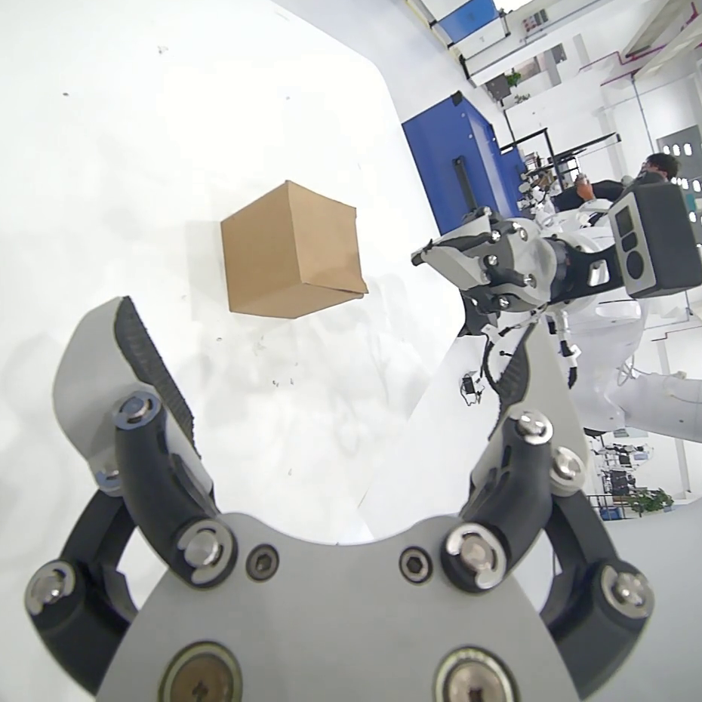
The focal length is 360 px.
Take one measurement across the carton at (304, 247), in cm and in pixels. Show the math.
Real span ≈ 11.1 cm
Edge pixels: (224, 259), (357, 240)
Span in pixels = √((357 - 224)² + (259 - 240)²) = 134 px
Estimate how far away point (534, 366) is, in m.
0.097
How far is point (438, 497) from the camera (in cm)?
217.5
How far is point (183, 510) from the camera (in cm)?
6.2
